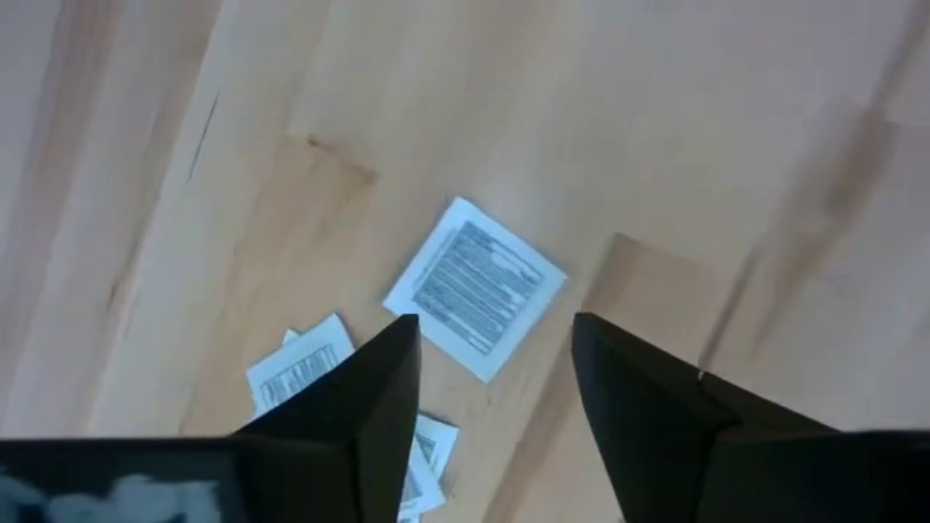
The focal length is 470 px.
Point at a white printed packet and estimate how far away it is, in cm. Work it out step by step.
Location: (480, 284)
Endpoints: (434, 342), (514, 235)
Span in pixels = √((514 - 434)² + (342 - 235)²) = 134 px
Actual span ≈ 4.9 cm
Distance = focal length · actual span / span in pixels = 470 · 4.9 / 134 = 17.2 cm
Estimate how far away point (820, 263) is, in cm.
15.2
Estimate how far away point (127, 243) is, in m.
0.20
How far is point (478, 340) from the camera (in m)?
0.17
